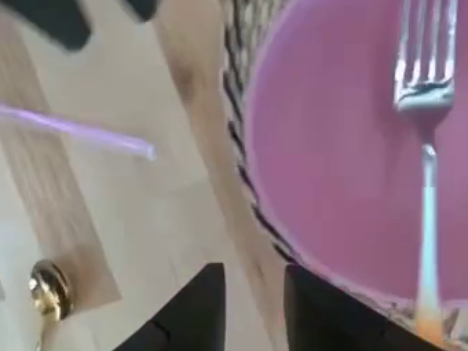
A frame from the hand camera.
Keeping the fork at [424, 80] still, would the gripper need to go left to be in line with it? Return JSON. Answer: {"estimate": false}
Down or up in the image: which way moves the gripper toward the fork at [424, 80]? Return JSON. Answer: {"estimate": "up"}
